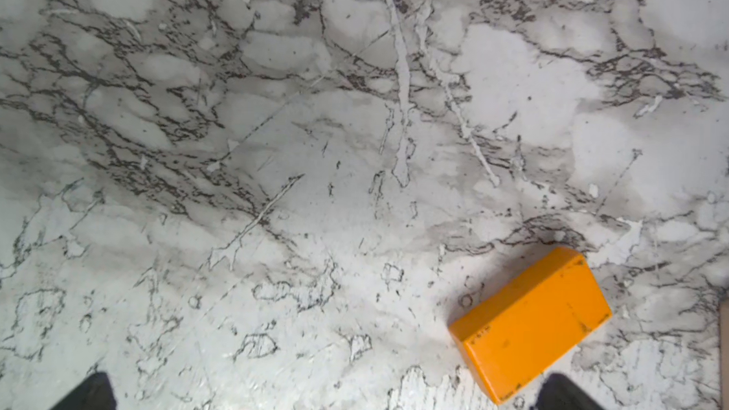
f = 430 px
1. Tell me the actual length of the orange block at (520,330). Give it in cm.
roughly 5.9 cm
